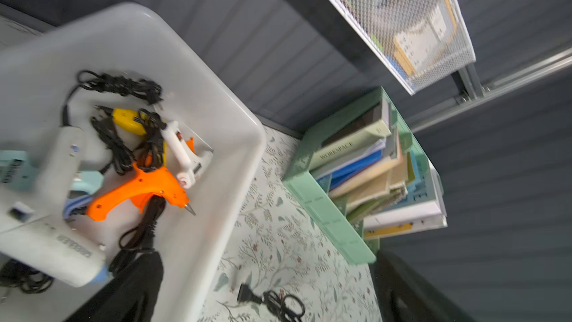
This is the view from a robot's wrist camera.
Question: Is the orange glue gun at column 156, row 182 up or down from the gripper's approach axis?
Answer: You'd move down.

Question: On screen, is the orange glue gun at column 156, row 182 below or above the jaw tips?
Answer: In the image, the orange glue gun at column 156, row 182 is above the jaw tips.

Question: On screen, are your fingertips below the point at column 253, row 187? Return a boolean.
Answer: True.

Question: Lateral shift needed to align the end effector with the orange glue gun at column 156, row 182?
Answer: Roughly 168 mm to the left.

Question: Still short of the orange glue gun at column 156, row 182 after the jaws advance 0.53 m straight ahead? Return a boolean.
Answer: false

